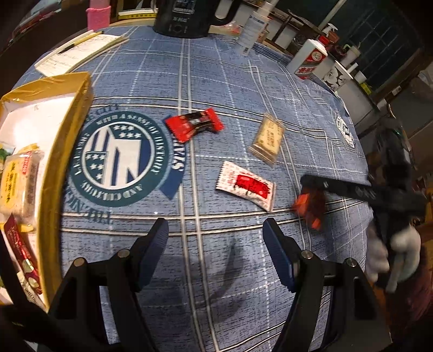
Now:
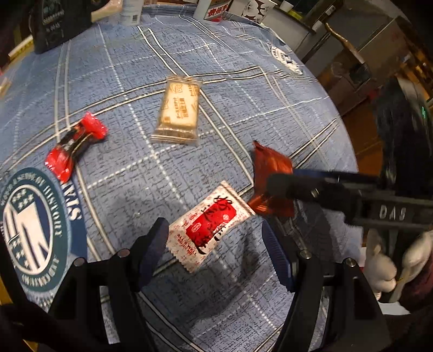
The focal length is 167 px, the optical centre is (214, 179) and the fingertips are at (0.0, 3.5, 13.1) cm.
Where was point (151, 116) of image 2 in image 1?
[250, 135]
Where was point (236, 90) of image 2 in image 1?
[304, 143]
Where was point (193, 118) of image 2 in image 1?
[276, 149]
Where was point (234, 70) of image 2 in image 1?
[307, 127]
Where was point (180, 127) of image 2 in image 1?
[268, 151]
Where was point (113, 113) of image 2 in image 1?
[225, 118]
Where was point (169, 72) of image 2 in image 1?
[265, 110]
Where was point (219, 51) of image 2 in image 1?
[301, 108]
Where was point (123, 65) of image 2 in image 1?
[235, 87]
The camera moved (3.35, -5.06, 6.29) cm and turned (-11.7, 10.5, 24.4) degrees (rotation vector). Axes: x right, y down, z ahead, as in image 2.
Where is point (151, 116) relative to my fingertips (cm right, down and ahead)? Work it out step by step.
In image 1: (250, 135)
Lens distortion: too large to triangulate
Estimated depth: about 14.8 cm
Right of the camera: about -6.2 cm
Down from the camera: about -6.1 cm
Offset = (right, down, depth) - fingertips = (-6.2, -6.1, 14.8) - (0.0, 3.5, 13.1) = (-6.2, -9.6, 1.7) cm
Would closing now pinch that exact spot? no
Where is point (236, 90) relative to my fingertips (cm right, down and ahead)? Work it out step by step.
In image 1: (304, 143)
Lens distortion: too large to triangulate
Estimated depth: about 20.6 cm
Right of the camera: about 3.0 cm
Down from the camera: about -12.2 cm
Offset = (right, down, depth) - fingertips = (3.0, -12.2, 20.6) - (0.0, 3.5, 13.1) = (3.0, -15.7, 7.5) cm
Would closing now pinch that exact spot? no
